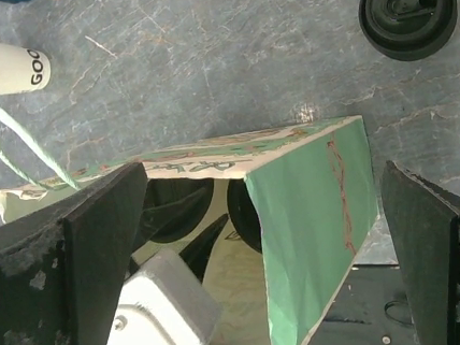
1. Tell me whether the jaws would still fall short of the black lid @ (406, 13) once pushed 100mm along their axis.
yep
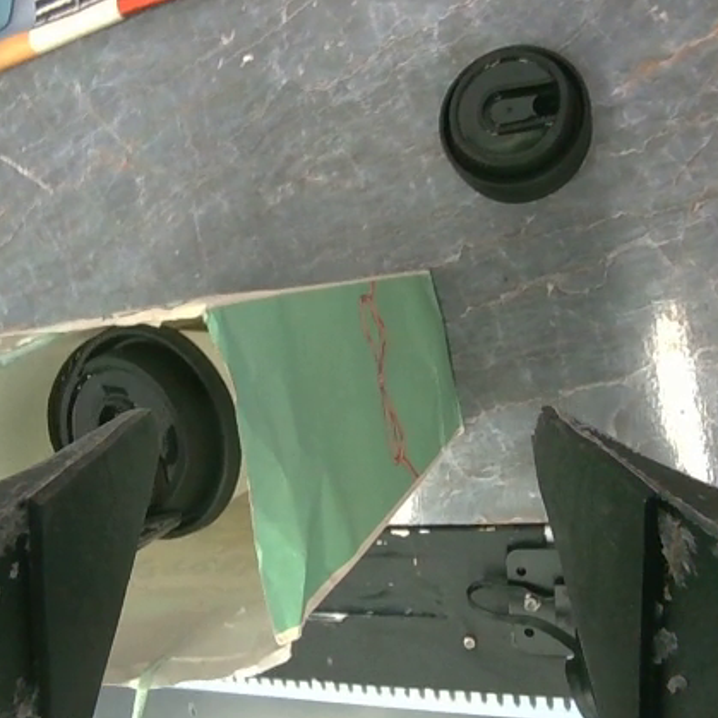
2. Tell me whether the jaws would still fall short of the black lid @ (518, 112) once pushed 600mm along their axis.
nope
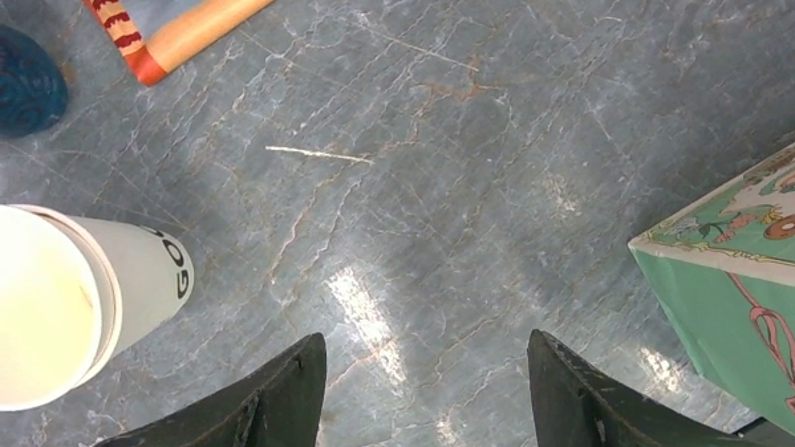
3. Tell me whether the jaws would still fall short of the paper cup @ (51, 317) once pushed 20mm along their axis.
yep
